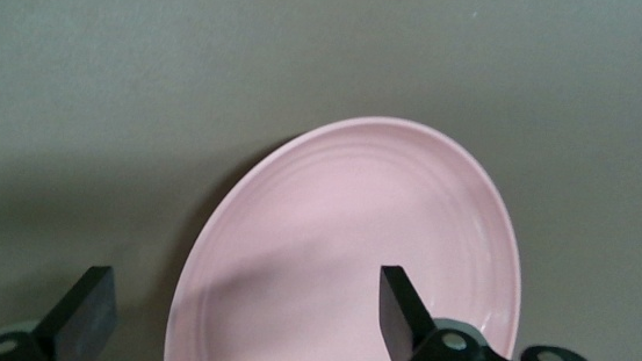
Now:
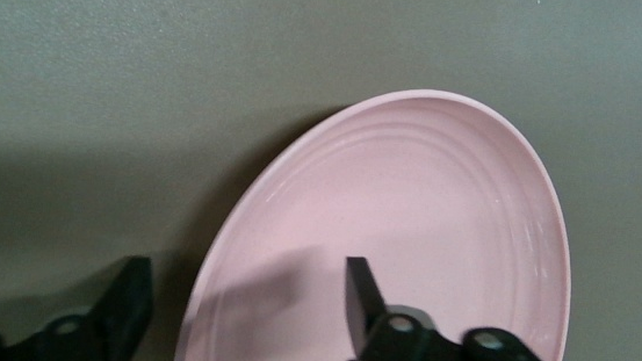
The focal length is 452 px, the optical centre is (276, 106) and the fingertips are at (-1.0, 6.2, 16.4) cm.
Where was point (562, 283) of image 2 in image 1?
[511, 265]
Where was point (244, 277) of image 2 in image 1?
[227, 276]
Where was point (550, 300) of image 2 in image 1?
[504, 281]
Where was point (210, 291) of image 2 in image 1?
[195, 290]
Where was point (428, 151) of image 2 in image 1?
[376, 163]
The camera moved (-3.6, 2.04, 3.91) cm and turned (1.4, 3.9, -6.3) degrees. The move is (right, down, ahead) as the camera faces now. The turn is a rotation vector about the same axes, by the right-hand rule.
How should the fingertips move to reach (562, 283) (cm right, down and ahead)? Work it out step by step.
Match in image 1: (511, 265)
Lens distortion: small
Without the rotation = (511, 265) rotated by (-1.4, -3.9, 6.3) degrees = (456, 295)
Shift in x = 456 - 562 = -106 px
Pixels from centre = 456 - 276 = 180 px
Depth = (focal length * move right - pixels from centre * move ahead) / shift = (452 * (-3.6) - 180 * 3.91) / (-106) = (-1627.2 - 703.8) / (-106) = -2331 / (-106) = 22.0 cm
Right of the camera: about 14.1 cm
Down from the camera: about 8.8 cm
Offset = (right, down, depth) - fingertips = (14.1, 8.8, 22.0) - (-1.0, 6.2, 16.4) = (15.1, 2.6, 5.6) cm
Between the fingers? no
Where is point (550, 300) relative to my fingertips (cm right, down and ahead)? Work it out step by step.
Match in image 1: (504, 281)
Lens distortion: small
Without the rotation = (504, 281) rotated by (-1.4, -3.9, 6.3) degrees = (448, 310)
Shift in x = 448 - 550 = -102 px
Pixels from centre = 448 - 276 = 172 px
Depth = (focal length * move right - pixels from centre * move ahead) / shift = (452 * (-3.6) - 172 * 3.91) / (-102) = (-1627.2 - 672.52) / (-102) = -2299.72 / (-102) = 22.5 cm
Right of the camera: about 13.9 cm
Down from the camera: about 9.8 cm
Offset = (right, down, depth) - fingertips = (13.9, 9.8, 22.5) - (-1.0, 6.2, 16.4) = (14.9, 3.6, 6.1) cm
Between the fingers? no
